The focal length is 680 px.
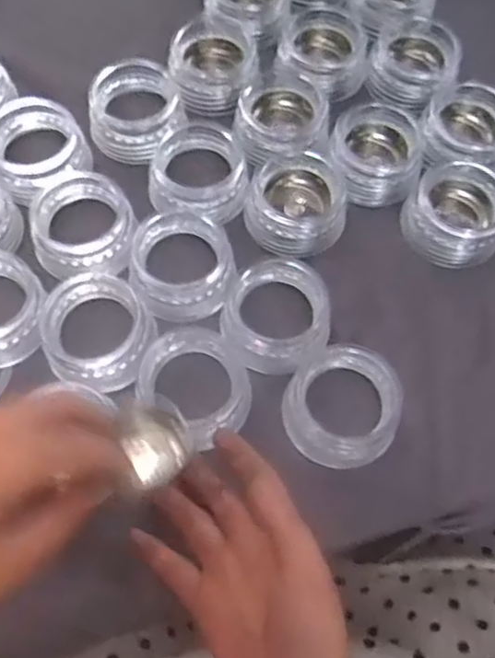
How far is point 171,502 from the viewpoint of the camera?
0.359 meters

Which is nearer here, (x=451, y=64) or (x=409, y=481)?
(x=409, y=481)

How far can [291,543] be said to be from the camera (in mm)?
296

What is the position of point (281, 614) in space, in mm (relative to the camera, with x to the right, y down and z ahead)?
(15, 123, 293)

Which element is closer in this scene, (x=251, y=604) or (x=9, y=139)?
(x=251, y=604)

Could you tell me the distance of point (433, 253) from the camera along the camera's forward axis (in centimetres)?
43.0

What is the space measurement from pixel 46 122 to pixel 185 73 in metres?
0.100

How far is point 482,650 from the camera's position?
0.497m

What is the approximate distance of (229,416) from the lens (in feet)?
1.268

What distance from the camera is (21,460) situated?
25.2cm

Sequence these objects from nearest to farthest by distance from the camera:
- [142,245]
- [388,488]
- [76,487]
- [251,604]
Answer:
[76,487]
[251,604]
[388,488]
[142,245]

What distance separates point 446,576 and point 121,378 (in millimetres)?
341

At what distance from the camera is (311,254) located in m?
0.430

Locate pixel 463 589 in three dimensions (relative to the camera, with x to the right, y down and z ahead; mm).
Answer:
(172, 207, 541)

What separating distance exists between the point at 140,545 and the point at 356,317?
184 mm

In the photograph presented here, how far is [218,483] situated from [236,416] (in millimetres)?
46

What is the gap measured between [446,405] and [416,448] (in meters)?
0.033

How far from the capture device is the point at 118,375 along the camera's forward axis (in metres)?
0.378

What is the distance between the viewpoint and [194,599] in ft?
1.114

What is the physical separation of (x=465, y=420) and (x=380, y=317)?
78 mm

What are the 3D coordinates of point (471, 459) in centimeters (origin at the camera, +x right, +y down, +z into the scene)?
(12.6, 7.4, 38.3)

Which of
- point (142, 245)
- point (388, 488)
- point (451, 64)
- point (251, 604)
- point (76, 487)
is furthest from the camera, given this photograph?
point (451, 64)

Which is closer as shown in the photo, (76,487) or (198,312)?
(76,487)
